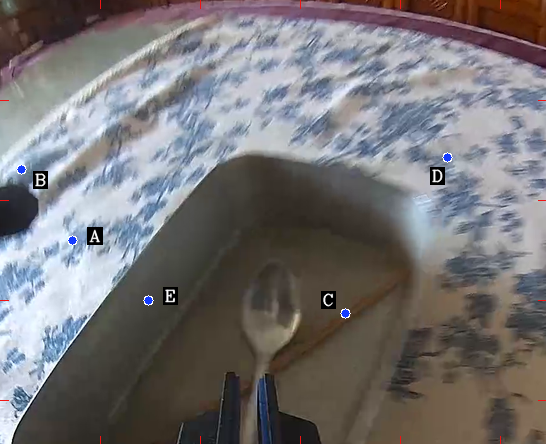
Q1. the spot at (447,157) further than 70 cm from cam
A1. no

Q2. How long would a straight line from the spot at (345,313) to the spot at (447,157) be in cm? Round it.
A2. Measured point to point, the spot at (345,313) and the spot at (447,157) are 17 cm apart.

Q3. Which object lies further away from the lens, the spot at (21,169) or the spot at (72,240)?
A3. From the camera's viewpoint, the farther of the spot at (21,169) and the spot at (72,240) is the spot at (21,169).

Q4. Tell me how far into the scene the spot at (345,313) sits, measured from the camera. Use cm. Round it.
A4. In this image, the depth of the spot at (345,313) is roughly 20 cm.

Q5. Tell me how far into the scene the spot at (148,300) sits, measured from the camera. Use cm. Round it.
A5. Relative to the camera, the spot at (148,300) sits at a depth of 18 cm.

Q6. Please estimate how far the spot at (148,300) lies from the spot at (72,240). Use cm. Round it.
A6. distance from the spot at (148,300) to the spot at (72,240) is roughly 13 cm

